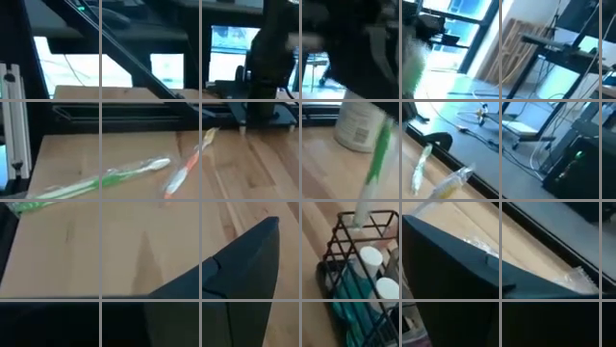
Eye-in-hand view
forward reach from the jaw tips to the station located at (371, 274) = 13.2 centimetres
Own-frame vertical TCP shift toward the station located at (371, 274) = down
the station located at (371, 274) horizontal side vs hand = right
